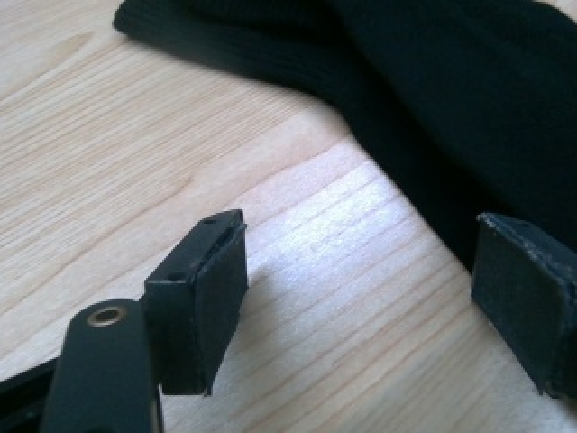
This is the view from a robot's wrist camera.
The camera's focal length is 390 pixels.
Query: I need to know which of the surface at (316, 121) and the surface at (500, 98) is farther from the camera.
(A) the surface at (316, 121) (B) the surface at (500, 98)
Result: (A)
Query: the depth at the surface at (246, 204)?
(A) 65mm (B) 123mm
Result: (B)
Query: depth of the surface at (177, 163)
(A) 134mm (B) 33mm (C) 67mm
Result: (A)
Query: For the log: distance between the surface at (469, 125) and the surface at (505, 334)?
(A) 13mm (B) 58mm (C) 21mm (D) 35mm
Result: (B)
Query: what is distance of the surface at (469, 125) to the camera
(A) 29mm (B) 106mm (C) 15mm (D) 55mm
Result: (B)
